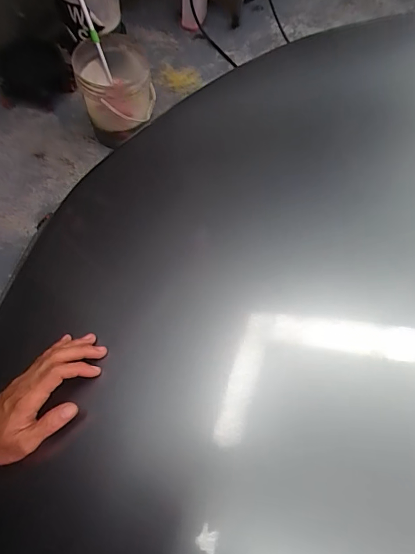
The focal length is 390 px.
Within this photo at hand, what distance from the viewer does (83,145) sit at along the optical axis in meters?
1.880

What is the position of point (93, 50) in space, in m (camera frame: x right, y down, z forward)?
(-0.464, -0.925, 1.595)

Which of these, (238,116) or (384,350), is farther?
(384,350)

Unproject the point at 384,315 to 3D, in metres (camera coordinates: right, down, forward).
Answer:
(0.678, 0.148, 1.495)

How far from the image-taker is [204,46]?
2.176m

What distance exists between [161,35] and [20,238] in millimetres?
1414

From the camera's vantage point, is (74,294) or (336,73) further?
(74,294)

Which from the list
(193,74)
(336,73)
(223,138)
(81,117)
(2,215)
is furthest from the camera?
(193,74)

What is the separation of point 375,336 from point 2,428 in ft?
4.743

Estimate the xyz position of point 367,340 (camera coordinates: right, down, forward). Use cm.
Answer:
(64.2, 25.5, 156.7)

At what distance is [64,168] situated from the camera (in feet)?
6.038

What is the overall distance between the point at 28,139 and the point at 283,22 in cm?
159.1

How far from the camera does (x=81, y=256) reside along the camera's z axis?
5.240 ft

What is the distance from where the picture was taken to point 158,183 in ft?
4.278

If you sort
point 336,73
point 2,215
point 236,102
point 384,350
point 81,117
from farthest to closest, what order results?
1. point 81,117
2. point 2,215
3. point 384,350
4. point 236,102
5. point 336,73

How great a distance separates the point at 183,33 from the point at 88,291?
1581 mm

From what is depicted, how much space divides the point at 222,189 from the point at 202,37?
149.5 centimetres

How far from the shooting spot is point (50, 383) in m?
0.427

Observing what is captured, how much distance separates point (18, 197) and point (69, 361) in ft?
5.092

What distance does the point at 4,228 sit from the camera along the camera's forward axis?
1.726 m

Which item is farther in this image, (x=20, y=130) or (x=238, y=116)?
(x=20, y=130)

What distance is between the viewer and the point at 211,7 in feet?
7.771

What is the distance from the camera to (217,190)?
1218 mm
